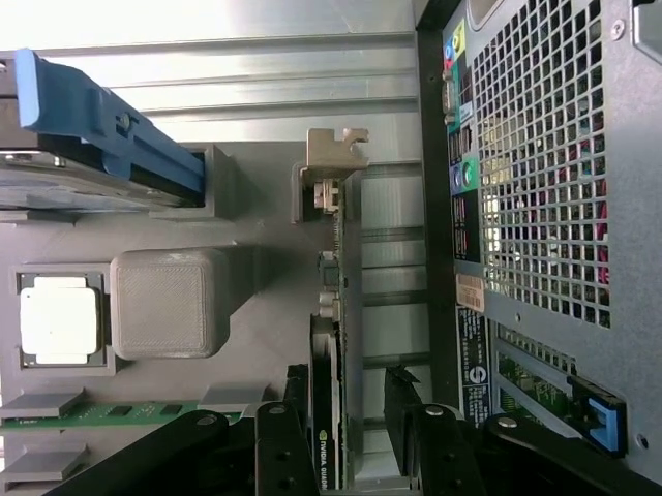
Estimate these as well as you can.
Seen from the camera, point 628,411 lies at a depth of 0.107 m.
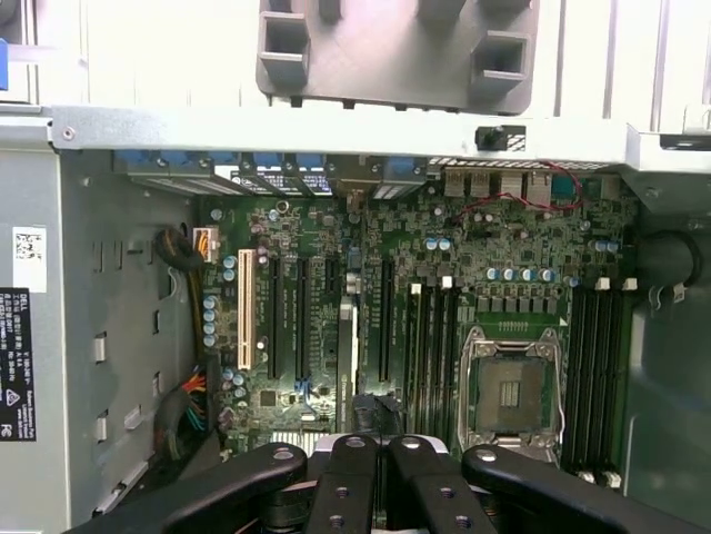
Seen from the camera, point 613,181 lies at a depth of 0.295 m.
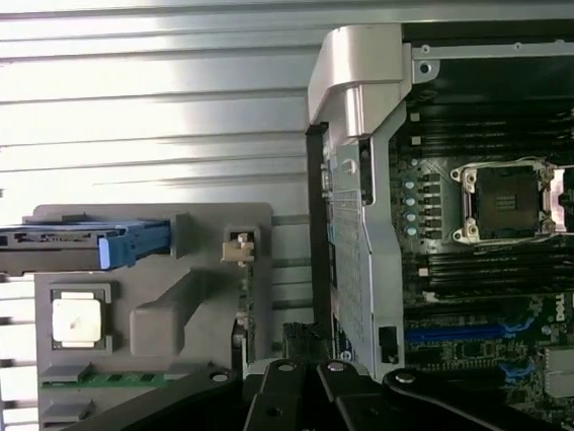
Seen from the camera, point 430,389 lies at a depth of 0.096 m.
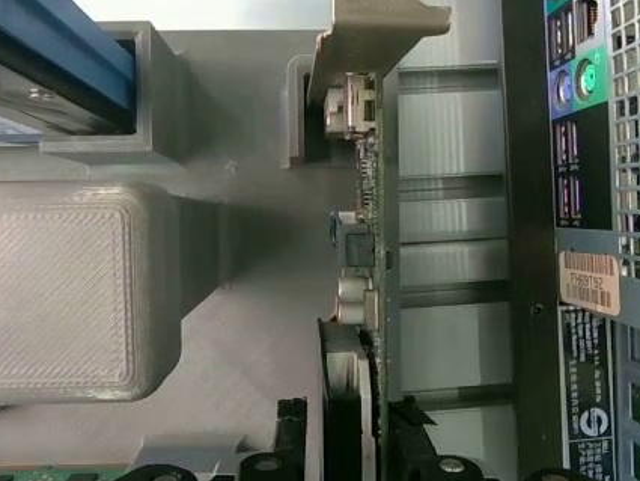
Seen from the camera, point 339,92 lies at a depth of 0.149 m.
